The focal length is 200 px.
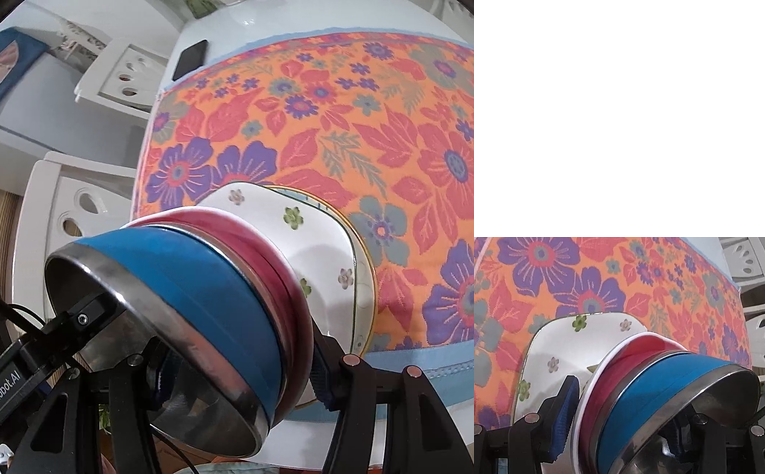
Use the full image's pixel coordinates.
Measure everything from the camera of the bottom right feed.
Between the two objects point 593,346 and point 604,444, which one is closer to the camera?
point 604,444

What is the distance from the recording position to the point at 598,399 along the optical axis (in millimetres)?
109

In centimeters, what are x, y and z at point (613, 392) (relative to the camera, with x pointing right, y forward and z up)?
(-0.3, 10.4, -2.0)

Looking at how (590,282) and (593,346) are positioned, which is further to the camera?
(590,282)

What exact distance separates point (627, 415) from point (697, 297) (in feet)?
1.309

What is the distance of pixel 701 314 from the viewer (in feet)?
1.343

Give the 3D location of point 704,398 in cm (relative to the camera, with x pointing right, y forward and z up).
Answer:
(6.7, 14.5, -3.5)

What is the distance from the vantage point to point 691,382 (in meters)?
0.087

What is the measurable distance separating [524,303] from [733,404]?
0.223 metres

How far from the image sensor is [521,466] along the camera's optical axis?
54 mm

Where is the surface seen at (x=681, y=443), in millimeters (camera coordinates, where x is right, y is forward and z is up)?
(26, 77, -39)

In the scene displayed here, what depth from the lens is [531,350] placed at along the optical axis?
0.149m

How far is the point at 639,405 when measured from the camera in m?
0.090

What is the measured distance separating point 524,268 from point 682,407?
0.718 feet

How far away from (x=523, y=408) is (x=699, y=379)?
126 millimetres

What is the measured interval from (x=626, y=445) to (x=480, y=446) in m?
0.061

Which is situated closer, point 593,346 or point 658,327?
point 593,346

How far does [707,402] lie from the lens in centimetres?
14.5

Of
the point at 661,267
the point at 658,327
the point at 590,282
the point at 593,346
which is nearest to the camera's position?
the point at 593,346

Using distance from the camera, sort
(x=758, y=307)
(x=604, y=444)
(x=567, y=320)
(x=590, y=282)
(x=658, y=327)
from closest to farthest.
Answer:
(x=604, y=444) < (x=567, y=320) < (x=590, y=282) < (x=658, y=327) < (x=758, y=307)

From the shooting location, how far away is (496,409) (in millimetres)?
158

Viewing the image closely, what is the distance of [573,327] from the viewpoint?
0.592ft

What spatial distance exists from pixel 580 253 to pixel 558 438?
9.78 inches
